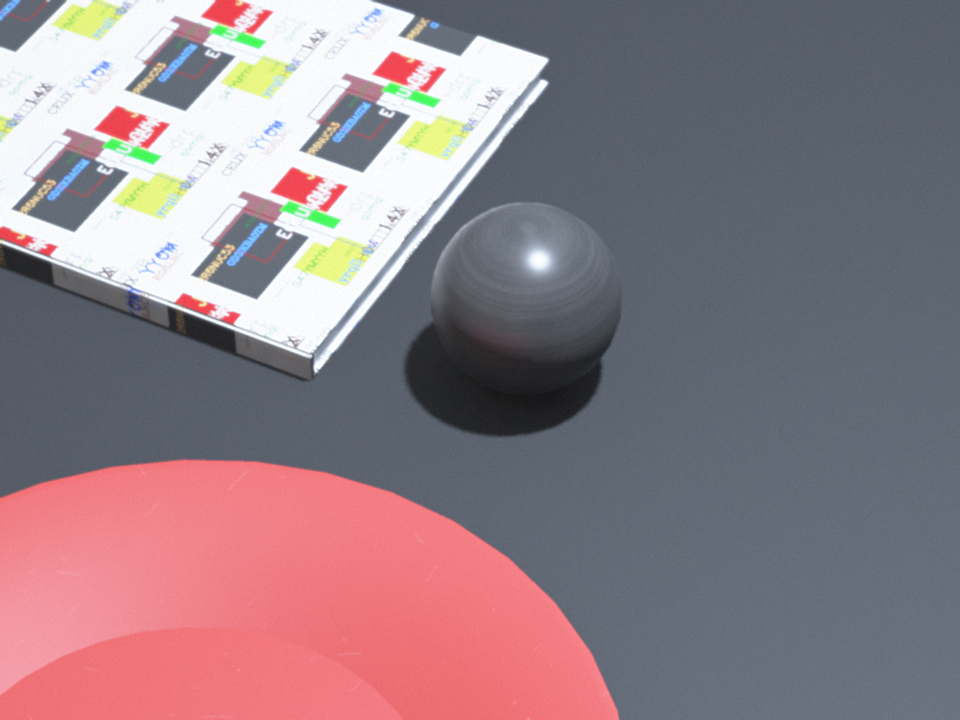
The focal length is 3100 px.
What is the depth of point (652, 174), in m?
1.002
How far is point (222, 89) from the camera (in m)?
1.017
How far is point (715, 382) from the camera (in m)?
0.934
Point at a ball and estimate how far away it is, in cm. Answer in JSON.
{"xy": [526, 298], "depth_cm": 89.1}
